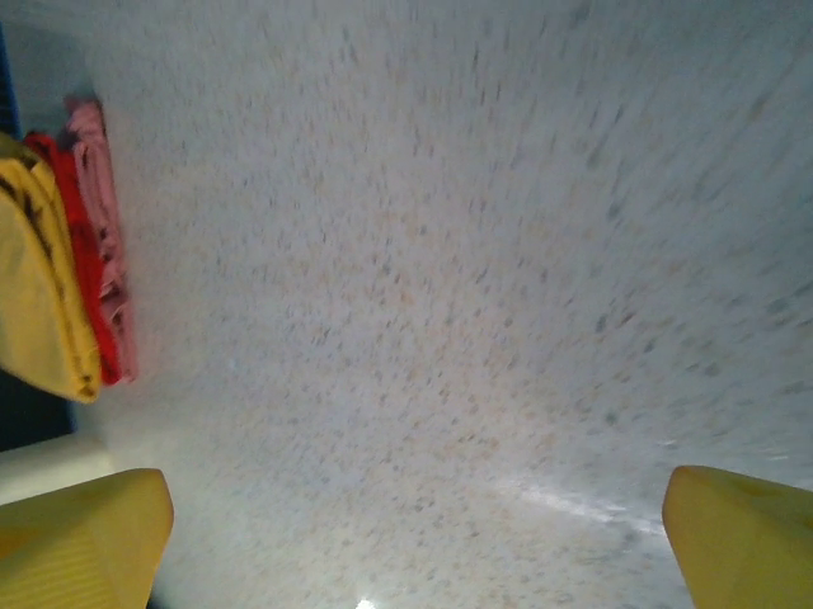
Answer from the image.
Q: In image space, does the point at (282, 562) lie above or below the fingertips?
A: below
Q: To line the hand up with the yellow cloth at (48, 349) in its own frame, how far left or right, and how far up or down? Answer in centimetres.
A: left 30.3 centimetres / down 13.9 centimetres
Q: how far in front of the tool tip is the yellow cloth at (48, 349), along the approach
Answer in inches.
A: 11.2 inches
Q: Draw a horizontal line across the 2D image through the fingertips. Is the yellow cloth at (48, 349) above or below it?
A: above
